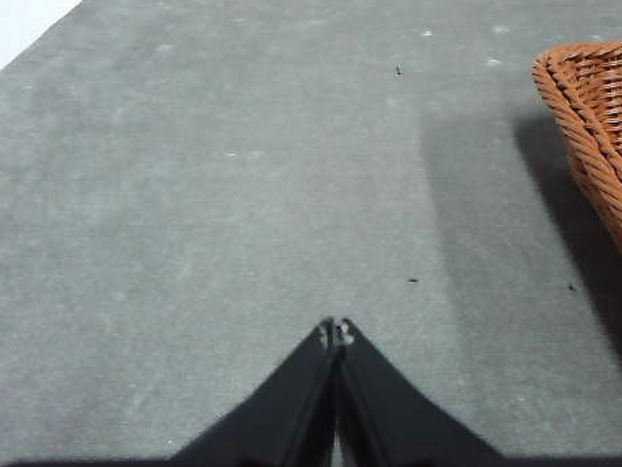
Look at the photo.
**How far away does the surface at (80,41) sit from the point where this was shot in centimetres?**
60.0 cm

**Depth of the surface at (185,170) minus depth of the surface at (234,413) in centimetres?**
30.2 cm

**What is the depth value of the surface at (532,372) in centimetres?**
25.2 cm

